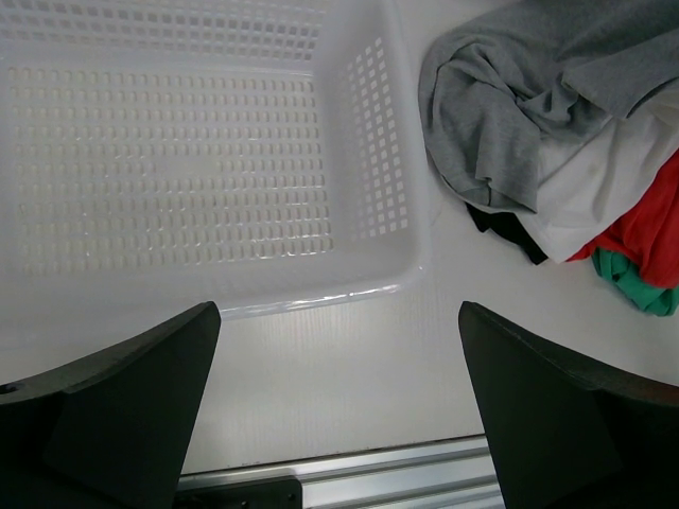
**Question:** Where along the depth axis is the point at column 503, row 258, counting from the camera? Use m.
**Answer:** The depth is 0.478 meters.

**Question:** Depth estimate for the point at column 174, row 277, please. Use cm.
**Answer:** It's 35.6 centimeters away.

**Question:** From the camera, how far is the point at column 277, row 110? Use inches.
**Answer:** About 15.8 inches from the camera.

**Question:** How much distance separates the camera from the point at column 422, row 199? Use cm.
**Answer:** Its depth is about 32.3 centimeters.

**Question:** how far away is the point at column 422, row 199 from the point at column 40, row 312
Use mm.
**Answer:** They're about 311 millimeters apart.

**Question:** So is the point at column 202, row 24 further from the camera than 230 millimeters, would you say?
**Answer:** yes

